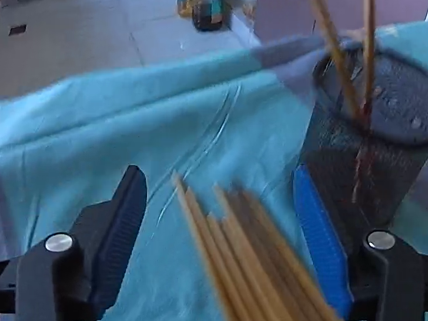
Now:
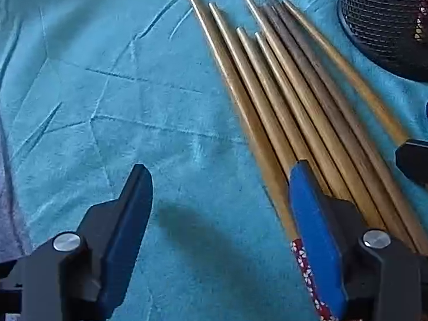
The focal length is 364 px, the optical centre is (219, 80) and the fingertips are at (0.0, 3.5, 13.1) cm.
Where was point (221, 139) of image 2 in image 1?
[200, 297]
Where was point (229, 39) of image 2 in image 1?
[204, 222]
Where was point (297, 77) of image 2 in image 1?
[253, 256]
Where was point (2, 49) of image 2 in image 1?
[28, 219]
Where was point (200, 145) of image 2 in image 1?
[185, 303]
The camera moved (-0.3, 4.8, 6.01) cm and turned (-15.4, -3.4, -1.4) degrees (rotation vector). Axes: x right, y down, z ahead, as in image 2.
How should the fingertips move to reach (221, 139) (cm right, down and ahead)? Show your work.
Same point in image 1: (200, 297)
Lens distortion: too large to triangulate
Depth by eye: about 14.2 cm
Right of the camera = (x - centre x) * depth / focal length = (221 - 219) * 14.2 / 364 = 0.1 cm
Down from the camera = (y - centre y) * depth / focal length = (139 - 80) * 14.2 / 364 = 2.3 cm
From the fingertips = (right, down, depth) - fingertips = (0.1, 2.3, 14.2) - (0.0, 3.5, 13.1) = (0.1, -1.2, 1.1) cm
Between the fingers? maybe
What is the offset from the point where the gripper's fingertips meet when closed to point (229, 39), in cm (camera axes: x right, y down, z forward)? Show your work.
Same point in image 1: (204, 222)
Lens distortion: too large to triangulate
Depth by eye: about 17.4 cm
Right of the camera = (x - centre x) * depth / focal length = (229 - 219) * 17.4 / 364 = 0.5 cm
Down from the camera = (y - centre y) * depth / focal length = (39 - 80) * 17.4 / 364 = -2.0 cm
From the fingertips = (right, down, depth) - fingertips = (0.5, -2.0, 17.4) - (0.0, 3.5, 13.1) = (0.5, -5.5, 4.3) cm
Between the fingers? no
